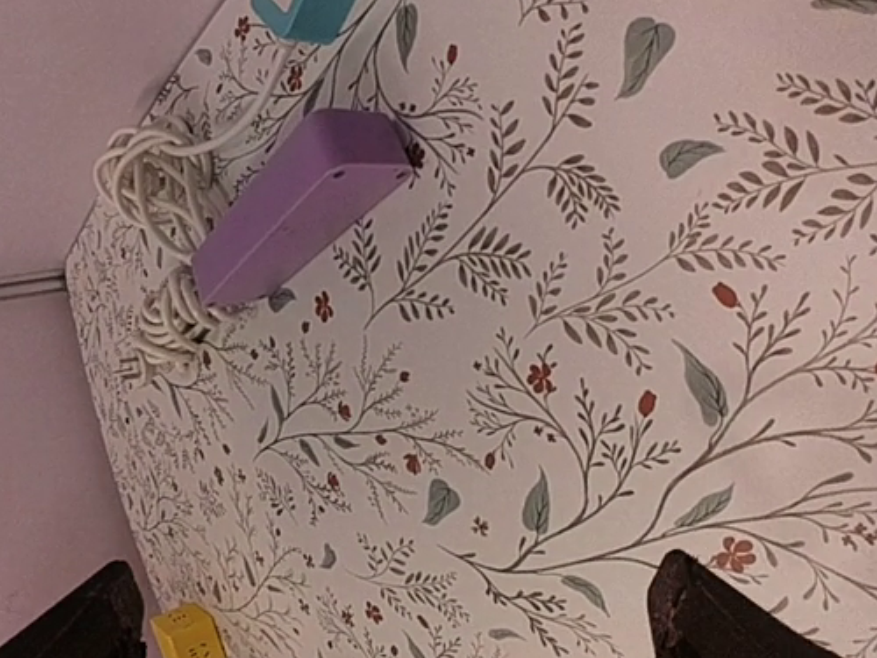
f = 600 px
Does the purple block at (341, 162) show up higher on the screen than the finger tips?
yes
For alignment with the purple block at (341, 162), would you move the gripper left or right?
left
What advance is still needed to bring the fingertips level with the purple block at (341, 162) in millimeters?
177
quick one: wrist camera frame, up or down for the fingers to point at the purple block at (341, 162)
up
